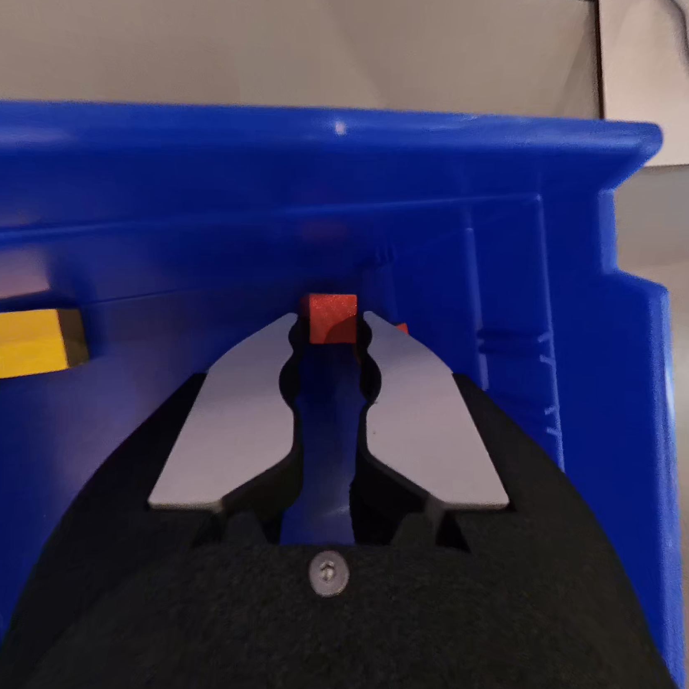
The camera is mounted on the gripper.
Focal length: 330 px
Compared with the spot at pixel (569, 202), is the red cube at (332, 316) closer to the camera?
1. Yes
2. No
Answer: 2.
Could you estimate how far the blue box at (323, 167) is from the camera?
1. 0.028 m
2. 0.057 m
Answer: 2.
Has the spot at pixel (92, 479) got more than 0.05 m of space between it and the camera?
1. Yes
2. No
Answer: 1.
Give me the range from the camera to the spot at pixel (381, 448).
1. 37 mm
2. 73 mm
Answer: 2.
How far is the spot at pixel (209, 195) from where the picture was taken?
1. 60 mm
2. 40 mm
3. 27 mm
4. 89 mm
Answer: 1.
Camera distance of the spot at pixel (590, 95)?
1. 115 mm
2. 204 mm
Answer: 2.
